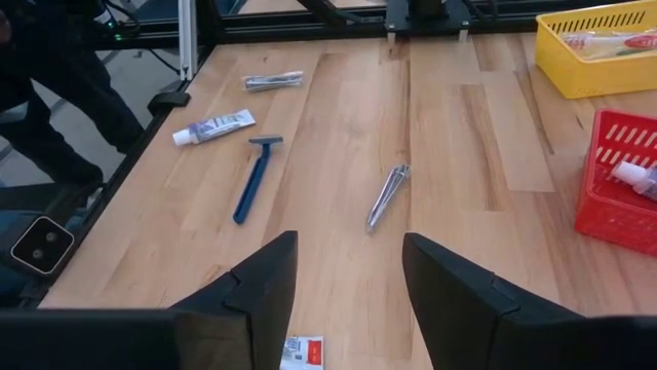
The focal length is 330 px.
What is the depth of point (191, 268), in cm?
30.7
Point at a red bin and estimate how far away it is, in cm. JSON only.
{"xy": [617, 214], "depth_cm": 24.4}
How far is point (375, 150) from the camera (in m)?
0.376
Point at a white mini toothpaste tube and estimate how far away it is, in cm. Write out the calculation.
Position in the image: (213, 127)
Edges: (173, 139), (252, 118)
Size in pixels = √((252 − 173)² + (139 − 118)²) = 82 px
Actual size ≈ 10.0 cm
Distance from the camera = focal length × actual size / size in pixels = 330 × 10.0 / 82 = 40.2 cm
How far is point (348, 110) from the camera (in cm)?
42.6
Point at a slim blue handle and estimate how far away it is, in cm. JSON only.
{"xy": [247, 198], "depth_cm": 34.4}
